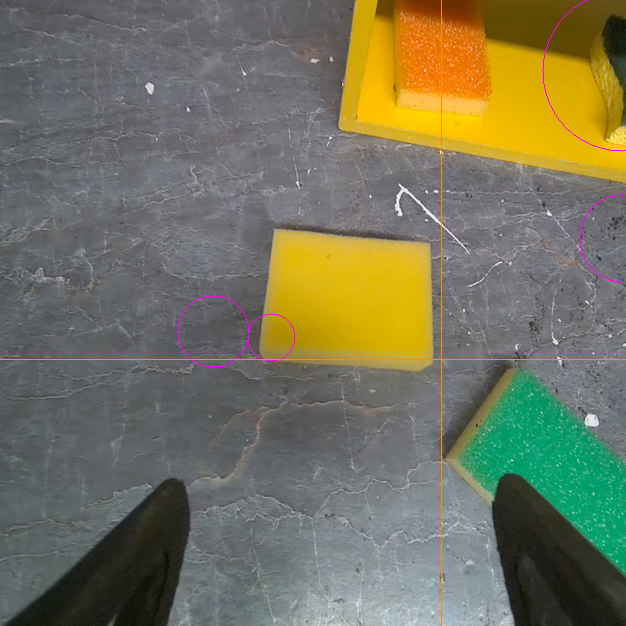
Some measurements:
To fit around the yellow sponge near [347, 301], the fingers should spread 97 mm.
